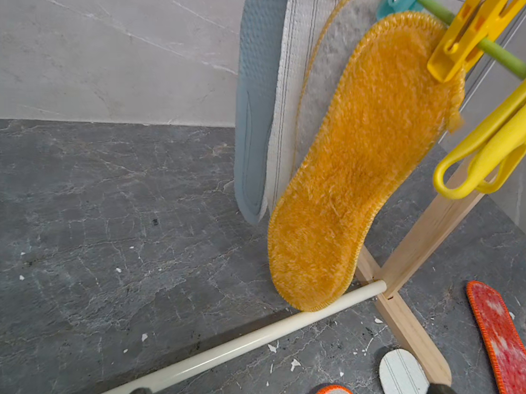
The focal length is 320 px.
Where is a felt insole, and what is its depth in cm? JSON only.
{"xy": [391, 113], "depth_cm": 16.0}
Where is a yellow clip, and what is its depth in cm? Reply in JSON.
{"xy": [485, 14], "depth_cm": 12.1}
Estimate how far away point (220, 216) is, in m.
0.379
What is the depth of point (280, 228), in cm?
25.4
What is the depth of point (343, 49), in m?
0.176
